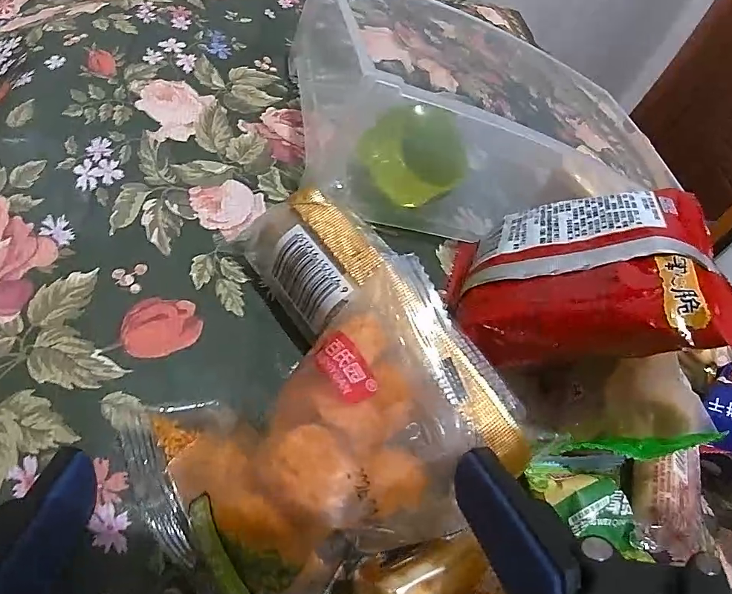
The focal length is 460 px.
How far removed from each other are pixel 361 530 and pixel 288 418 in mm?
31

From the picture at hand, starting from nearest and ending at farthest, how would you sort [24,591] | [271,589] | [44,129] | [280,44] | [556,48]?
[24,591] → [271,589] → [44,129] → [280,44] → [556,48]

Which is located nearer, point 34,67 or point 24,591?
point 24,591

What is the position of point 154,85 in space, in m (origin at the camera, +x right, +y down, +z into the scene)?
(-0.104, -0.113, 0.201)

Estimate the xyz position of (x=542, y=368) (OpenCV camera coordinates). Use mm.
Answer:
(63, 24, 152)

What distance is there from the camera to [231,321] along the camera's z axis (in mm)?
155

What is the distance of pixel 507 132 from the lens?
166mm

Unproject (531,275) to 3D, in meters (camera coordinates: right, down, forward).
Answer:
(0.059, -0.008, 0.154)

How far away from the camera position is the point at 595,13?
146.5 cm

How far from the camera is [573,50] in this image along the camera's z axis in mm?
1633

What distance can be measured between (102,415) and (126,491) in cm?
2.4

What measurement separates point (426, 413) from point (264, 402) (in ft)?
0.191

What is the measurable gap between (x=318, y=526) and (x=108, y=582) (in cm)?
5.8

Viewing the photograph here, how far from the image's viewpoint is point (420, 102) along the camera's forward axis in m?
0.150

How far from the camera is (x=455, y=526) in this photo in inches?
4.15

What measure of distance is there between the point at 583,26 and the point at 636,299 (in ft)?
6.563

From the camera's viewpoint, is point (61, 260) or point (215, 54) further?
point (215, 54)

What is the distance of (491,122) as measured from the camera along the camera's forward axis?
0.161 m

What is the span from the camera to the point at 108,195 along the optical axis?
16.2 centimetres

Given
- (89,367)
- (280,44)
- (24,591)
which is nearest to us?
(24,591)

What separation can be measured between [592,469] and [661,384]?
4.0 centimetres

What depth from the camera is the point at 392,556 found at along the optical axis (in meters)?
0.102
